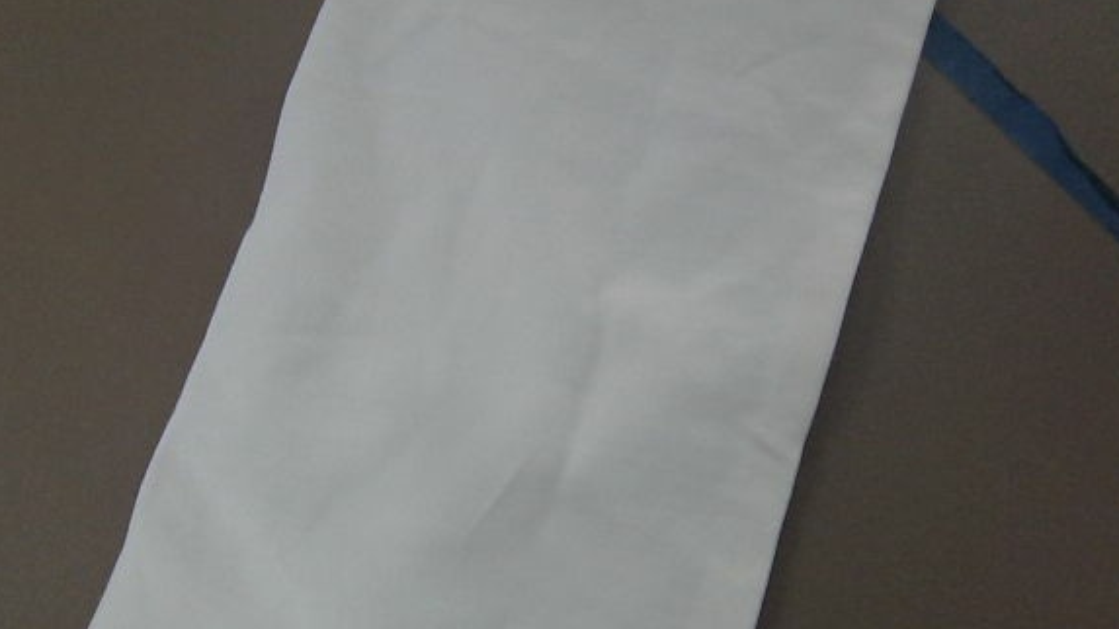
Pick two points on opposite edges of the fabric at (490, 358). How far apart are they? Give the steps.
Real size ≈ 12.2 cm
Opposite edges: (227, 284), (799, 446)
Apparent size = sqrt((799 - 227)^2 + (446 - 284)^2) = 594 px
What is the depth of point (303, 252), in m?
0.193
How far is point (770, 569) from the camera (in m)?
0.170
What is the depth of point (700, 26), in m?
0.198
